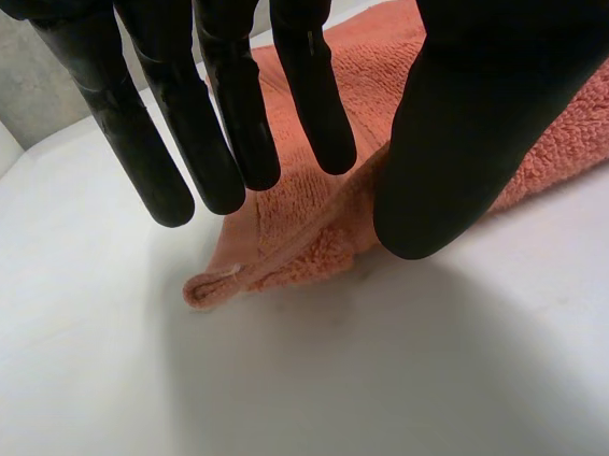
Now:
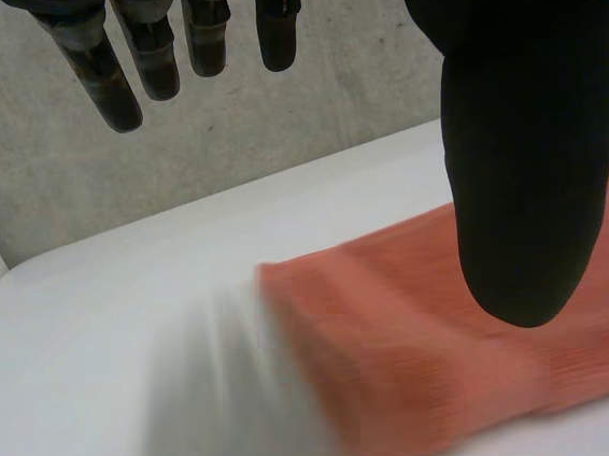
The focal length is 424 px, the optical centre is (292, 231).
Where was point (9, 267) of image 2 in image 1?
[24, 148]
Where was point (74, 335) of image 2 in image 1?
[96, 183]
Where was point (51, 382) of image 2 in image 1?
[80, 218]
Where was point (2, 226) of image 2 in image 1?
[8, 107]
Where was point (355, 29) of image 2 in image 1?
out of view
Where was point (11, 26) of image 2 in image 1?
out of view
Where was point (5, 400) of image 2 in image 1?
[42, 237]
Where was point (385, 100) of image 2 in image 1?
out of view
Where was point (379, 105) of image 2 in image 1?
out of view
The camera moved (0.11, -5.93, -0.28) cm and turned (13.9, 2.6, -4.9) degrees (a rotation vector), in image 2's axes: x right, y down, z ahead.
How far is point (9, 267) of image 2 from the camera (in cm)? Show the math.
In image 1: (24, 148)
Lens distortion: small
Corrected for the turn = (24, 148) rotated by (-13.9, -2.6, 4.9) degrees = (7, 227)
Disparity in y = 227 - 267 = -40 px
Pixels from centre = 227 - 231 = -4 px
Depth = (focal length * move down - pixels from centre * move ahead) / disparity = (424 * (-5.93) - (-4) * (-0.28)) / (-40) = (-2514.32 - 1.12) / (-40) = -2515.44 / (-40) = 62.9 cm
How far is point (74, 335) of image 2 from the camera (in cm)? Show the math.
In image 1: (96, 183)
Lens distortion: small
Corrected for the turn = (96, 183) rotated by (-13.9, -2.6, 4.9) degrees = (73, 269)
Disparity in y = 269 - 335 = -66 px
Pixels from centre = 269 - 231 = 38 px
Depth = (focal length * move down - pixels from centre * move ahead) / disparity = (424 * (-5.93) - 38 * (-0.28)) / (-66) = (-2514.32 - (-10.64)) / (-66) = -2503.68 / (-66) = 37.9 cm
